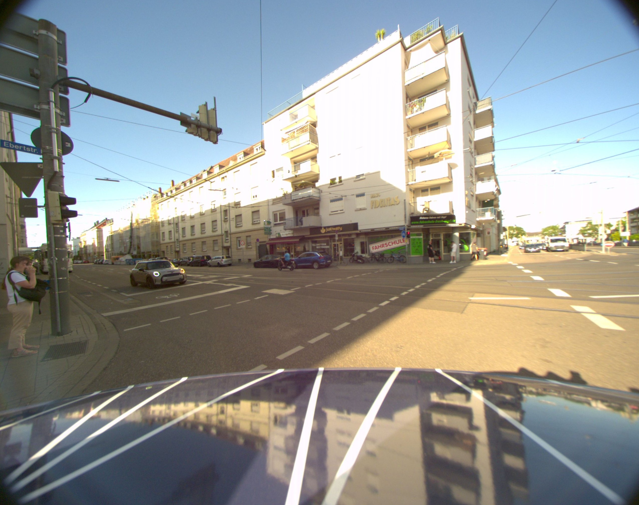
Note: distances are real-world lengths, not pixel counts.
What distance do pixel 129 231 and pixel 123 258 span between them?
8.36 meters

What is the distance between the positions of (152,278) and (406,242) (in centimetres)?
1834

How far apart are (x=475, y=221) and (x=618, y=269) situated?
42.5 ft

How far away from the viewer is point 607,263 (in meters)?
13.6

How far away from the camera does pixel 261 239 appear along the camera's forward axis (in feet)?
100.0

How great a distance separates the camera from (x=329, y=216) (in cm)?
2332

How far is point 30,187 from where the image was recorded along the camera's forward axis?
192 inches

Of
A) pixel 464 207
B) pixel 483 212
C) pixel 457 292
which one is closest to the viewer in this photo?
pixel 457 292

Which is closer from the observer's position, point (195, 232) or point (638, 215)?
point (195, 232)

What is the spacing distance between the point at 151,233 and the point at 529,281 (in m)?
64.5

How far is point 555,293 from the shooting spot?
6606mm

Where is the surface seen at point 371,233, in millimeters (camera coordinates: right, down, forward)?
(5060, -1824, 22287)

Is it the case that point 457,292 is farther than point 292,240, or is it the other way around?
point 292,240

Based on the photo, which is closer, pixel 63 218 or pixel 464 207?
pixel 63 218

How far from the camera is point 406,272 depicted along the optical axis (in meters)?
13.7

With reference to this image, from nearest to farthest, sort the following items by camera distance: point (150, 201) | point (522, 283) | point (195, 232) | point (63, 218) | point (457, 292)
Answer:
point (63, 218), point (457, 292), point (522, 283), point (195, 232), point (150, 201)

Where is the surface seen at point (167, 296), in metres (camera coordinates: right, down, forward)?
(-6.74, 1.95, 10.17)

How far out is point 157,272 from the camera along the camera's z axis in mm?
12129

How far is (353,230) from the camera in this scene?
2163 centimetres

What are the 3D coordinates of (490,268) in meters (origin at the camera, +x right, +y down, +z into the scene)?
(10.24, 0.95, 13.51)

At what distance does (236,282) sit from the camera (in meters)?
12.8

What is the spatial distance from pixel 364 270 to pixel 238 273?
9938 mm

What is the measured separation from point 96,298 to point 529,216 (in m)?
42.8
